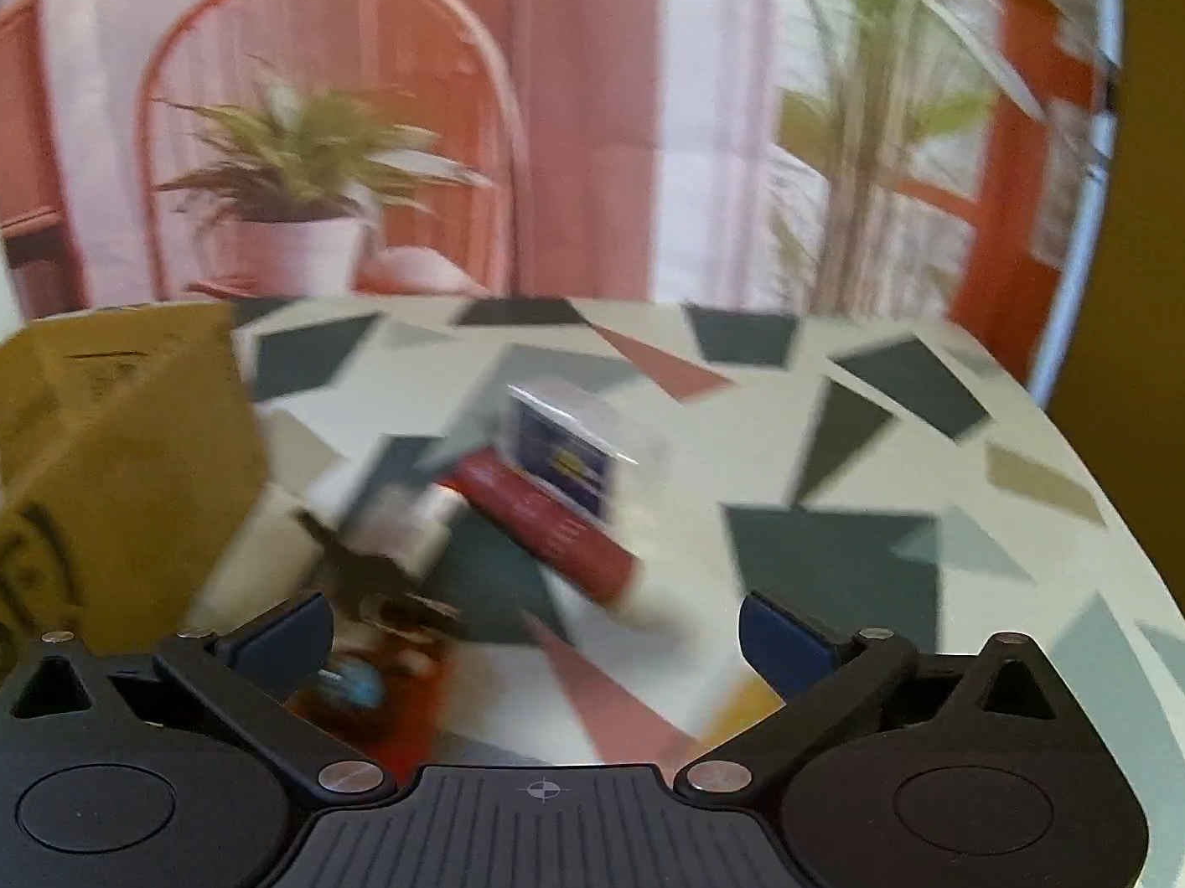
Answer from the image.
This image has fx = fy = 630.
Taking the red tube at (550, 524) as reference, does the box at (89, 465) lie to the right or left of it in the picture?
Left.
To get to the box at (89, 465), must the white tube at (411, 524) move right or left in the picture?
Left.
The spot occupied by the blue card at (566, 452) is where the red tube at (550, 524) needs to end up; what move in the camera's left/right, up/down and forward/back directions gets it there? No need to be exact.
7mm to the right, 29mm up, 10mm forward.
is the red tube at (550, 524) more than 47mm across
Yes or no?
No.
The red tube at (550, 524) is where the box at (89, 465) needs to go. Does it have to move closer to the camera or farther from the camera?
Farther.
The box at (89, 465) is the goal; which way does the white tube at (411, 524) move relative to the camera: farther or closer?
Closer.
